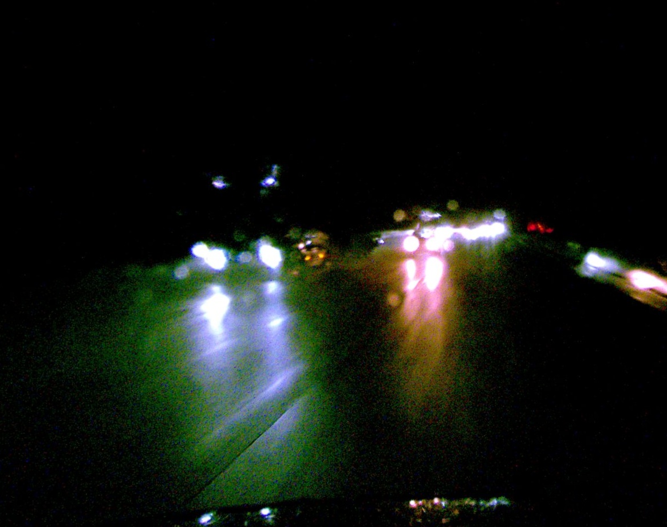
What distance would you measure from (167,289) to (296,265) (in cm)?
400

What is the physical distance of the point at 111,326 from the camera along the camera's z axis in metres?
11.5

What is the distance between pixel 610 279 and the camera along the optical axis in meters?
11.4

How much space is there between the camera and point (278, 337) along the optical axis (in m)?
9.02

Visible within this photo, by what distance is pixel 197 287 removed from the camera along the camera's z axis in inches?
712

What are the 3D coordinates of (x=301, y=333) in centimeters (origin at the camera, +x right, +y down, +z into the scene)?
(-48, 114, 913)

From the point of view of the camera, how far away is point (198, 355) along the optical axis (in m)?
8.19

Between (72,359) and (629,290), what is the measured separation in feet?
31.2

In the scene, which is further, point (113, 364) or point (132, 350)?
point (132, 350)

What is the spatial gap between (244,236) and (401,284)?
19.3ft

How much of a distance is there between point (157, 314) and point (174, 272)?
1204 cm

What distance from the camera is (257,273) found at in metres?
18.6

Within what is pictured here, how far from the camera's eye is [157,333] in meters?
10.2

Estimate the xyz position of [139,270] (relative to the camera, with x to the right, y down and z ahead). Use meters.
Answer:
(-8.12, 0.21, 26.17)

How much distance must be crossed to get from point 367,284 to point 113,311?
20.8 feet

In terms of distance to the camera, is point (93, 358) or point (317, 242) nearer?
point (93, 358)

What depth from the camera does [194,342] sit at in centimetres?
914

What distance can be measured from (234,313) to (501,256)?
16657 millimetres

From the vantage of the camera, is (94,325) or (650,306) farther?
(94,325)

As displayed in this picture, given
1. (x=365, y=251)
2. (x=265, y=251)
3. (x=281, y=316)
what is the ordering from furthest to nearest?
(x=365, y=251), (x=265, y=251), (x=281, y=316)

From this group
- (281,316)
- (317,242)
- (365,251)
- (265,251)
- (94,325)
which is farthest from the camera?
(365,251)

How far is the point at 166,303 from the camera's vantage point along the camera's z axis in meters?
14.6

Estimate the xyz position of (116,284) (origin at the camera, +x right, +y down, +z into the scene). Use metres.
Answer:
(-7.20, 0.67, 20.97)
